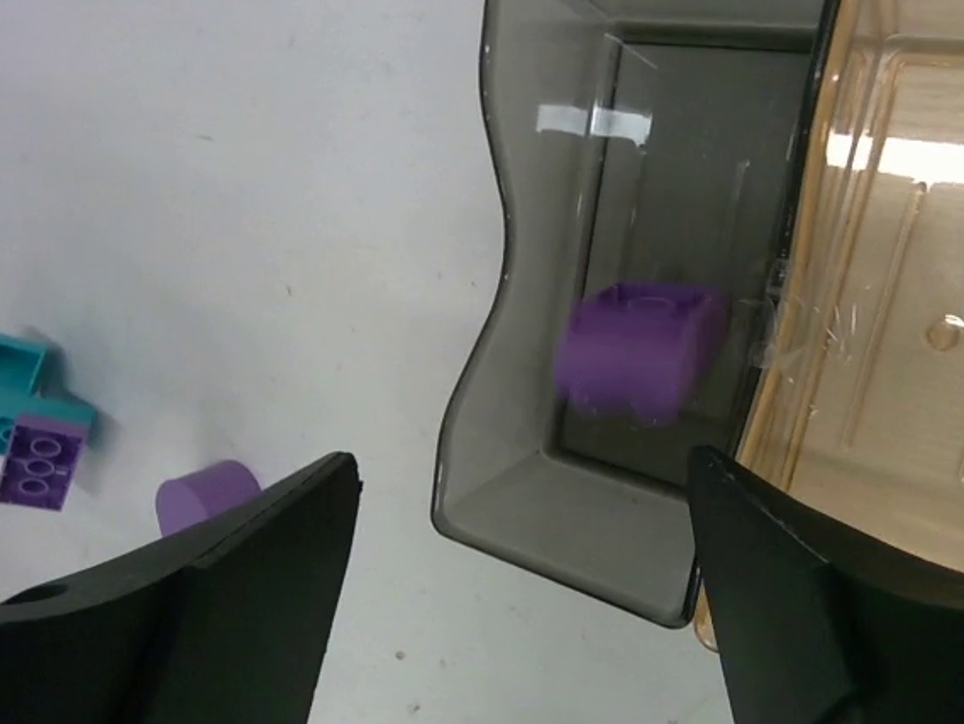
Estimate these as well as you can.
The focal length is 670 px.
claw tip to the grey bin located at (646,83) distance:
12.5 cm
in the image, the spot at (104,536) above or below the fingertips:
below
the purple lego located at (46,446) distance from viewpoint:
35.0 cm
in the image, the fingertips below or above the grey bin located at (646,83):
below
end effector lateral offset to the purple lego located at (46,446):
left: 25.8 cm
